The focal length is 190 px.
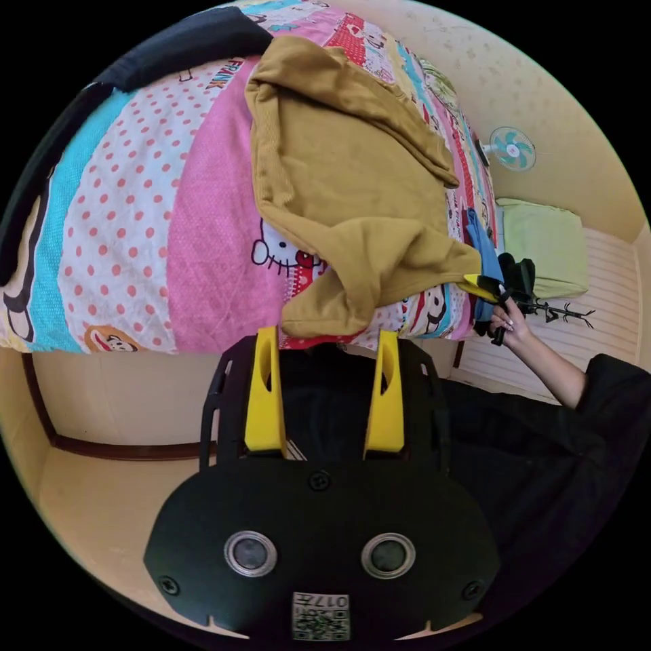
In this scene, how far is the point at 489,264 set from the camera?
436 mm

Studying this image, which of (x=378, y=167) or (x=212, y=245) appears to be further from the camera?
(x=378, y=167)

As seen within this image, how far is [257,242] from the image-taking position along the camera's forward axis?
0.138 meters

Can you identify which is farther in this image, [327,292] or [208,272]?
[327,292]

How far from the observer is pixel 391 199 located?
0.211 m

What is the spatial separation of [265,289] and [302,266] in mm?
39

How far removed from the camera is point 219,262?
0.125 m

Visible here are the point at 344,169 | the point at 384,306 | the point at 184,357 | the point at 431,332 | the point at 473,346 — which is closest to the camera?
the point at 344,169

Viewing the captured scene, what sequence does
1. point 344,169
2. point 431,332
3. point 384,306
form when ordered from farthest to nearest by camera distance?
point 431,332
point 384,306
point 344,169

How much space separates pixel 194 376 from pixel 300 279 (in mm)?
672

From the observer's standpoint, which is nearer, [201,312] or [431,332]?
[201,312]

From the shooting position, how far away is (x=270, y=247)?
14.6 cm

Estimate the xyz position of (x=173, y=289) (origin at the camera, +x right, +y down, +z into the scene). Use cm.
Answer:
(-11.3, -3.0, 11.1)

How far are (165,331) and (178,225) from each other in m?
0.082

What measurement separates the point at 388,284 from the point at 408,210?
130 mm

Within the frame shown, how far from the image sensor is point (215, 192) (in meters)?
0.109

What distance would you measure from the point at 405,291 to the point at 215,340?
23.3 centimetres

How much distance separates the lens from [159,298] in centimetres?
10.6

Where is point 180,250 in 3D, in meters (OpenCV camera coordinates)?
(-0.106, -0.058, 0.105)

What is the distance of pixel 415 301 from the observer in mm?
288

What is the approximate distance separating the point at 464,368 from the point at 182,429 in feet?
9.039

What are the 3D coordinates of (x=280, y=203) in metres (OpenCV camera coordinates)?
(-0.040, -0.108, 0.138)

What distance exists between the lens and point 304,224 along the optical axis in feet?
0.461
